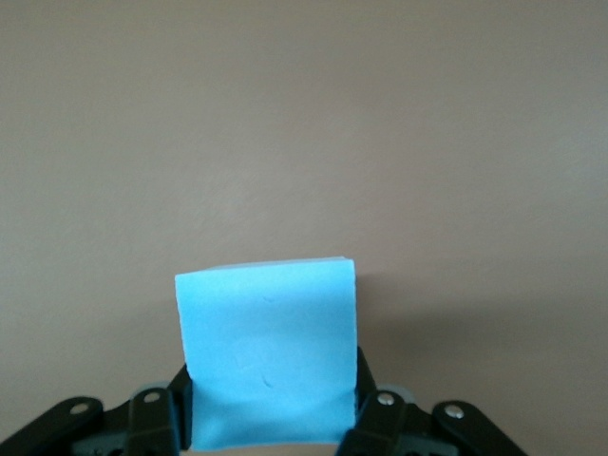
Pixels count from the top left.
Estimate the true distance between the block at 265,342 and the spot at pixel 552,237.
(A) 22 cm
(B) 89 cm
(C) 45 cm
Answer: (A) 22 cm
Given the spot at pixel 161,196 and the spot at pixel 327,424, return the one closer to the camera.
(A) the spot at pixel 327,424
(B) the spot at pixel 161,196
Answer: (A) the spot at pixel 327,424
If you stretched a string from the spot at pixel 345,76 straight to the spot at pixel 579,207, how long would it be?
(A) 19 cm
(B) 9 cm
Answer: (A) 19 cm
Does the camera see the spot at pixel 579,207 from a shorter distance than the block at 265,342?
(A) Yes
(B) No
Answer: (B) No
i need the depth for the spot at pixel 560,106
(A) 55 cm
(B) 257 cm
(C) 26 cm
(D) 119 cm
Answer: (C) 26 cm
